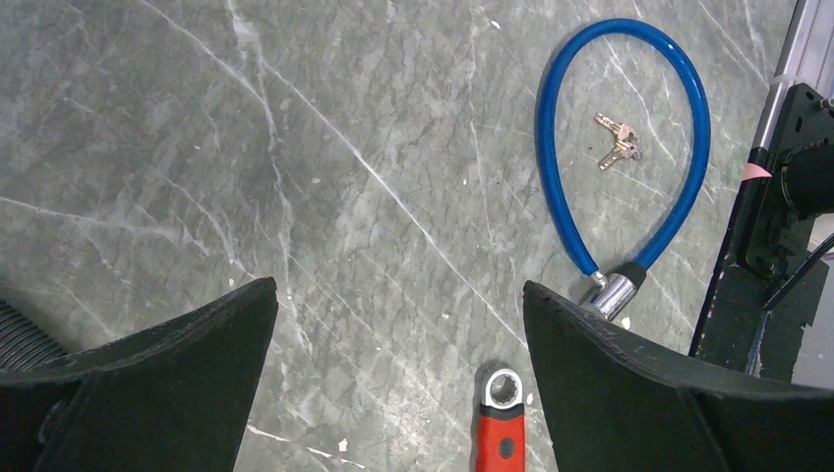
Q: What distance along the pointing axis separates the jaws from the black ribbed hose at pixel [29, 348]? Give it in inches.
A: 0.5 in
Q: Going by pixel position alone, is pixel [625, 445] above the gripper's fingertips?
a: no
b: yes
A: a
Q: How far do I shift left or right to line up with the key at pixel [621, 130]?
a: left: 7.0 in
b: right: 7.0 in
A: b
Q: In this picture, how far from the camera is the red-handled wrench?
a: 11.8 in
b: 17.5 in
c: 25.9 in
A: a
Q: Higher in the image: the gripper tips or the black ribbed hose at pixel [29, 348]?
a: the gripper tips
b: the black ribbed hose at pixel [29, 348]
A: a
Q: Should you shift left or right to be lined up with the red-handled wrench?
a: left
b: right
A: b
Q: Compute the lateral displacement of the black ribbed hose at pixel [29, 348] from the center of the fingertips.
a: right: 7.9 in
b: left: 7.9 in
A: b
